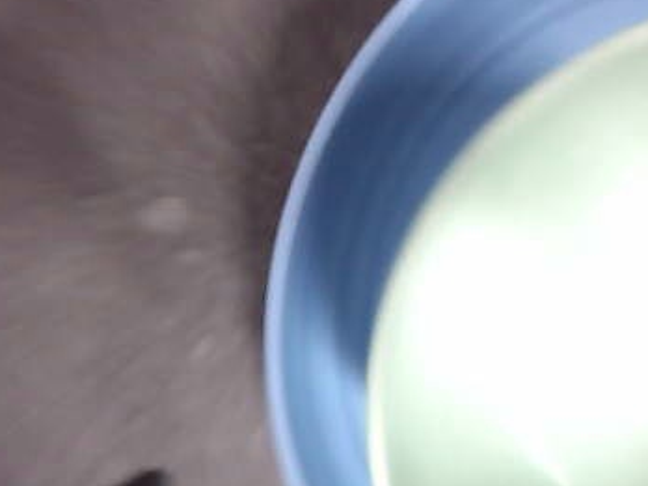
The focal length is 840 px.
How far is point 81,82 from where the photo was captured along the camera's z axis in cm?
19.2

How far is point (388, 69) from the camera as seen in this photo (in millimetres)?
172

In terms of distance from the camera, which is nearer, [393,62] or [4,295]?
[393,62]

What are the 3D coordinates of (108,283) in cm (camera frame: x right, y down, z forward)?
(-4.8, 0.9, 19.9)

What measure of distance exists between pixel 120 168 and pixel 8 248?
0.030 metres

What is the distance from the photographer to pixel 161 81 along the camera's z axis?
0.629 feet

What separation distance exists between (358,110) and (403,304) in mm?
42

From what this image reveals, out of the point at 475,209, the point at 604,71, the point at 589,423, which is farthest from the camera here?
the point at 589,423

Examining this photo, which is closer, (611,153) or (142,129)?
(611,153)

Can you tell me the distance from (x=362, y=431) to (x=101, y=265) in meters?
0.069

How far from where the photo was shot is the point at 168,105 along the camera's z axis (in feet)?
0.632

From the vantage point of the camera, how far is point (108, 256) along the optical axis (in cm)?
19.8

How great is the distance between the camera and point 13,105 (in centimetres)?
19.3

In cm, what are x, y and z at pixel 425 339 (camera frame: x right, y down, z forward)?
(2.0, 1.9, 16.8)

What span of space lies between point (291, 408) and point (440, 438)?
0.033m

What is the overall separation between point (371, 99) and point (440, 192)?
0.102 ft

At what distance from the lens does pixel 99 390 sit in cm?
20.2

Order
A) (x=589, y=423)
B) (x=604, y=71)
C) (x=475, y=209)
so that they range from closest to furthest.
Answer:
(x=604, y=71) → (x=475, y=209) → (x=589, y=423)

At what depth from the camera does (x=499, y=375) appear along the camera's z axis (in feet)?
0.605

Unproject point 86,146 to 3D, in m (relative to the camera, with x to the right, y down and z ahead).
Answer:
(-0.051, -0.021, 0.194)

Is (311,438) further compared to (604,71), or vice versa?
(311,438)

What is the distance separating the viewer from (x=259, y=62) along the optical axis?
0.626 ft

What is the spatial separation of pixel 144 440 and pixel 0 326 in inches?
1.59
